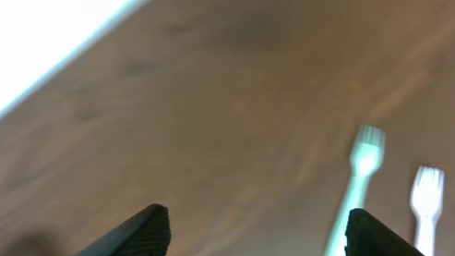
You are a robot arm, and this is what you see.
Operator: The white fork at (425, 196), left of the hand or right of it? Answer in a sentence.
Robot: It's right for the white fork at (425, 196).
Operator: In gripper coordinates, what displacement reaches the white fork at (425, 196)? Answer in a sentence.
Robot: It's 187 millimeters right, 143 millimeters down and 194 millimeters forward in the gripper's frame.
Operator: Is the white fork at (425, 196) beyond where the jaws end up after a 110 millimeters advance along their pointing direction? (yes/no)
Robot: Yes.
